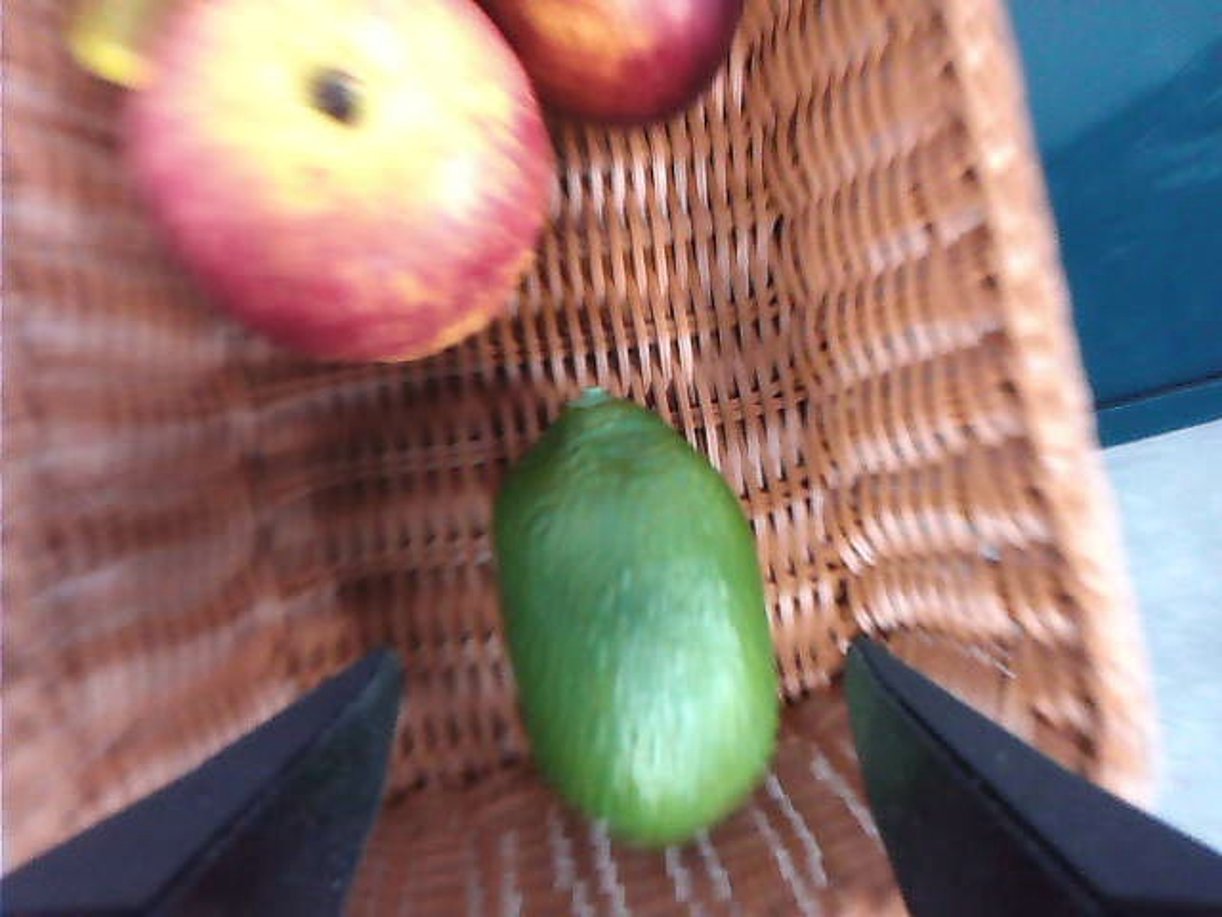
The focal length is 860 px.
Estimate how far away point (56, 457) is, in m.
0.148
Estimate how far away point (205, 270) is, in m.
0.147
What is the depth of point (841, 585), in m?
0.219
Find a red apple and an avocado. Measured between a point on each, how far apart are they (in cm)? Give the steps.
Red apple: pixel (335, 172), depth: about 13.8 cm
Avocado: pixel (636, 621), depth: about 15.2 cm
Difference across the image: about 8.8 cm
Depth difference = 15.2 - 13.8 = 1.4 cm
Distance = sqrt(difference across the image^2 + depth difference^2) = sqrt(8.8^2 + 1.4^2) = 8.9 cm
